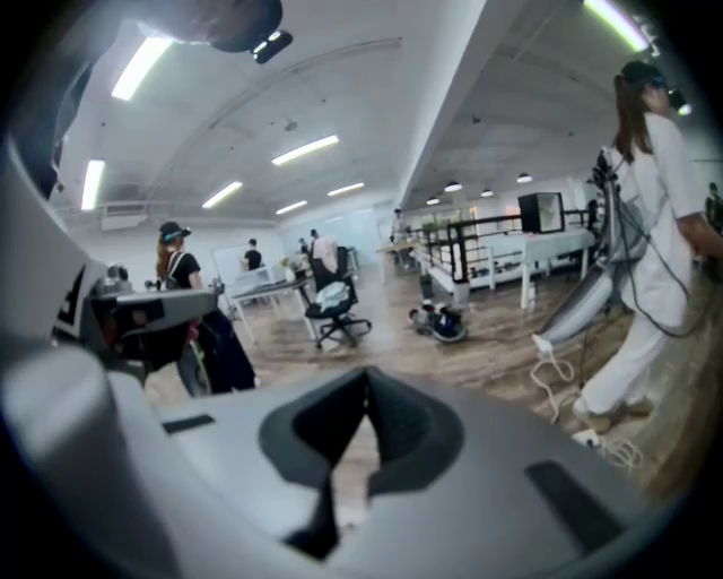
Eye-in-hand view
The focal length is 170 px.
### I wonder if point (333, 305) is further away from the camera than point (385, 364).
yes

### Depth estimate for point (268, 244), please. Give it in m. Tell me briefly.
In camera coordinates, point (268, 244) has a depth of 5.37 m.

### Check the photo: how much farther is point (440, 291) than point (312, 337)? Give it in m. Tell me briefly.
From the viewpoint, point (440, 291) is farther than point (312, 337) by approximately 0.55 m.

